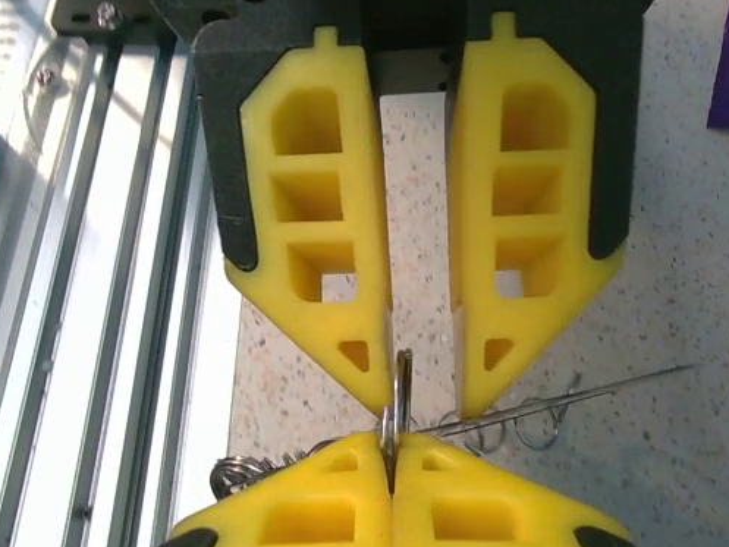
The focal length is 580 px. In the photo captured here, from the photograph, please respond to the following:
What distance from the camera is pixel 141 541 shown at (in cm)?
24.9

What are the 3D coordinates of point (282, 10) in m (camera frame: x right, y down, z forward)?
(-0.013, -0.041, 0.088)

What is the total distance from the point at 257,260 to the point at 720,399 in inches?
10.17

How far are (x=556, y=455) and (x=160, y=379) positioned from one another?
184 millimetres

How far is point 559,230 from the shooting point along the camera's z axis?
90 millimetres

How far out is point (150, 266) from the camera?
0.289 metres

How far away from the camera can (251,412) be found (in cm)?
26.2

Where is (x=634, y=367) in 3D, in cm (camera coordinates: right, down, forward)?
(12.8, 4.5, 26.9)

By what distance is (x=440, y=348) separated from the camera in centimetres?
27.2

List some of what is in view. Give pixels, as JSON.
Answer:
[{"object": "keyring", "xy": [405, 386]}]

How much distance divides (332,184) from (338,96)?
0.55 inches

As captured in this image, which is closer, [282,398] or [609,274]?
[609,274]

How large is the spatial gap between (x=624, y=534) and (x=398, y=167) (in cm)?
25.8

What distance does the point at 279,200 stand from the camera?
0.093m

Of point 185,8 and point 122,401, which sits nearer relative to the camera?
point 185,8

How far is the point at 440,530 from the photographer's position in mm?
72

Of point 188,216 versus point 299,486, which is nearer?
point 299,486

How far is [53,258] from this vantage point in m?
0.289
